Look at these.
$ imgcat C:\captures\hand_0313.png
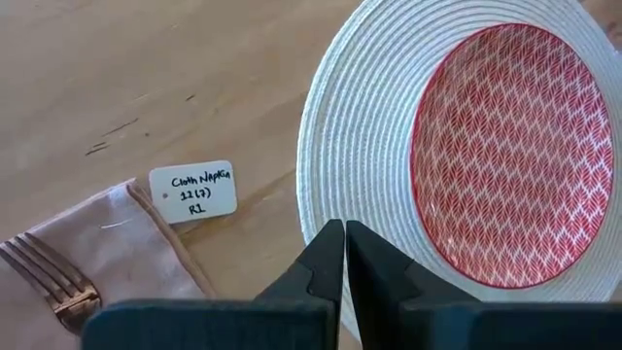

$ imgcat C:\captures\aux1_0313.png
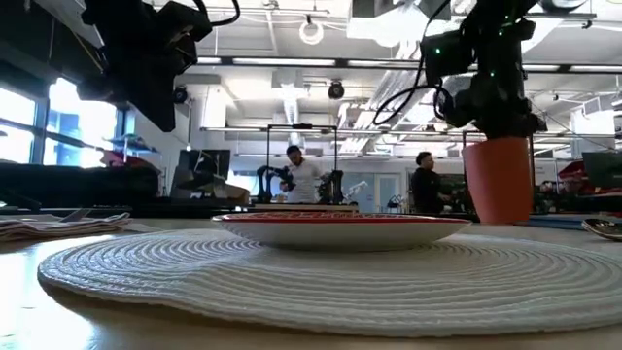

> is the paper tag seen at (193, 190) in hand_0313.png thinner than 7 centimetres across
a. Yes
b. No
a
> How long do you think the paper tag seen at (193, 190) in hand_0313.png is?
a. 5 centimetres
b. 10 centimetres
a
